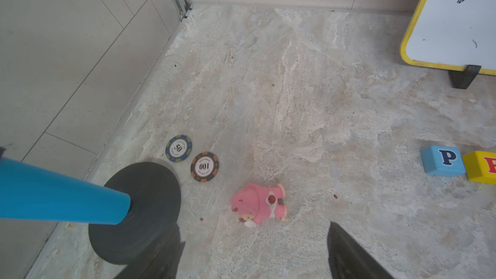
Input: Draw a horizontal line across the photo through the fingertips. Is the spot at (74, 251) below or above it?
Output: Below
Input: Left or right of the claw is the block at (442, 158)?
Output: Right
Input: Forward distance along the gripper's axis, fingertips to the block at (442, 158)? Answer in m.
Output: 0.107 meters
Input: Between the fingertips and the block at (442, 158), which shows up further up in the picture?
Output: The block at (442, 158)
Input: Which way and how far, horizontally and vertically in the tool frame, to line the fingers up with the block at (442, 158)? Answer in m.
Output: Right: 0.212 meters, then down: 0.040 meters
